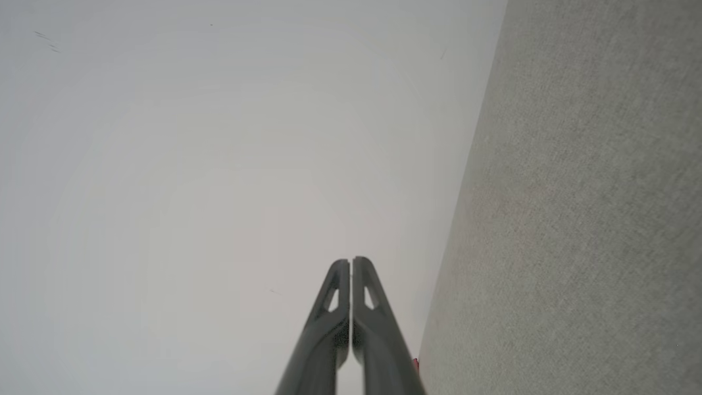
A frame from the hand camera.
Operator: Which is at less depth: point (186, 135) or point (575, 290)?
Robot: point (575, 290)
Operator: Give the depth of point (510, 70) relative to the camera.
Robot: roughly 12.0 in
Operator: Distance of point (605, 336) from the lens?
Robot: roughly 6.9 in
Operator: How far would I have to move to get from point (575, 290) to point (186, 135) in a straight line?
Robot: roughly 21.5 in
Operator: Point (195, 258) and point (152, 56): which is further from the camera?
Robot: point (195, 258)
